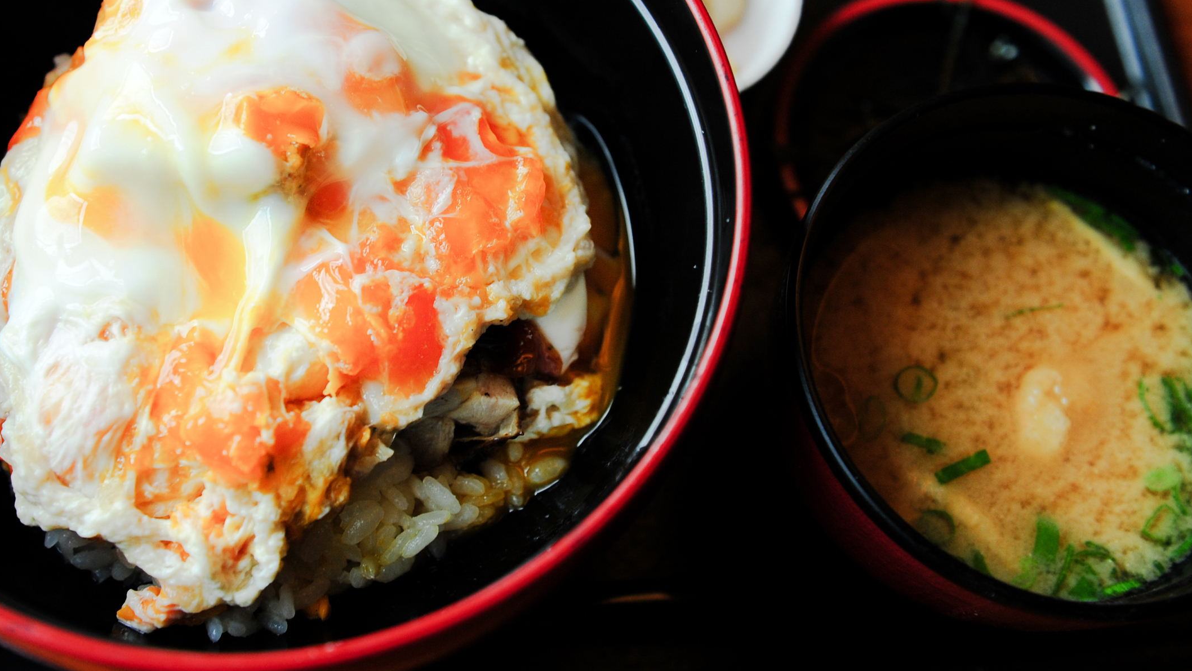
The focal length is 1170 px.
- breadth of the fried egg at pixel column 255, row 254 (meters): 0.128
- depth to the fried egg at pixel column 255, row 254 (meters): 0.221
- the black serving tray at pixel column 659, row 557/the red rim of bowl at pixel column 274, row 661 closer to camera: red rim of bowl
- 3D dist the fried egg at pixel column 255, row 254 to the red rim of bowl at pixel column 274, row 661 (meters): 0.074
